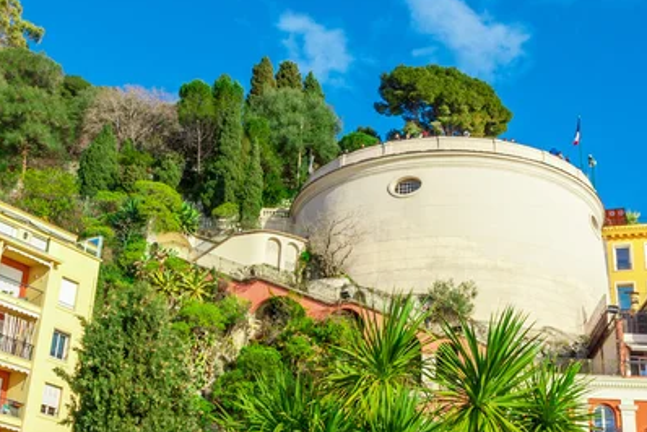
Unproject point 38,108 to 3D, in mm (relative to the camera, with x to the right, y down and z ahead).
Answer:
(-15606, -5915, 61379)

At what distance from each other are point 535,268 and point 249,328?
1593 centimetres

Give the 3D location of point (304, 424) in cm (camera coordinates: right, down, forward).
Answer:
(-30, 340, 1826)

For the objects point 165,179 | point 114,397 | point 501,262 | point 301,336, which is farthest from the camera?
point 165,179

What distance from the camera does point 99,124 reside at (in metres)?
65.8

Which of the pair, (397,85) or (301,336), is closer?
(301,336)

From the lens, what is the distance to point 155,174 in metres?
61.9

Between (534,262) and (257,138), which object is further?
(257,138)

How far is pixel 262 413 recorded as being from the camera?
61.2 feet

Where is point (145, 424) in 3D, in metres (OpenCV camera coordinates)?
(-2.88, 3.38, 18.18)

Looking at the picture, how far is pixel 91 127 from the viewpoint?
216ft

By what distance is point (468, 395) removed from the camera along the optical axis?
19.3 meters

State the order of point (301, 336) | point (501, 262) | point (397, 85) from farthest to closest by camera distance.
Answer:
point (397, 85)
point (501, 262)
point (301, 336)

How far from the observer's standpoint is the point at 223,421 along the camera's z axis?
19.4 meters

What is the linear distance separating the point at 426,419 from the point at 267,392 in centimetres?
271

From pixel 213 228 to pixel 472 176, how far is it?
13.3 meters

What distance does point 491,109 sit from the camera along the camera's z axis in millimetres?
72380

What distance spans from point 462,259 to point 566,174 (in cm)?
797

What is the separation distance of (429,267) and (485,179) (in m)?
5.32

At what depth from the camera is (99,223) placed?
45727 mm

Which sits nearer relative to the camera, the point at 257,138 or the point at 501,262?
the point at 501,262

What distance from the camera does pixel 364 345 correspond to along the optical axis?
20116 mm

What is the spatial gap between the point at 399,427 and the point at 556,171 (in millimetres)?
38360
